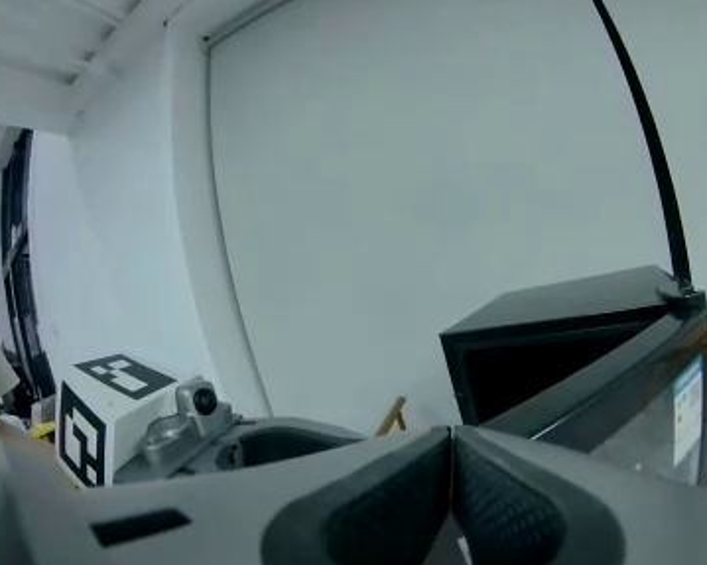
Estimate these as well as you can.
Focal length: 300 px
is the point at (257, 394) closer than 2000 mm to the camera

Yes

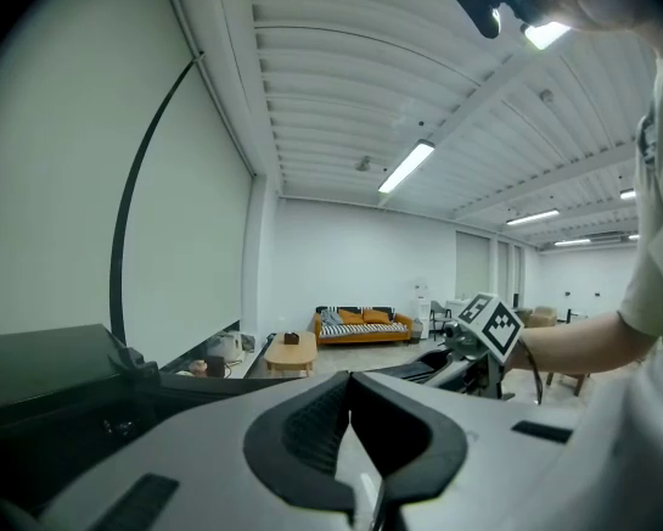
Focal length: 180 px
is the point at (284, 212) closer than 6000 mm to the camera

Yes

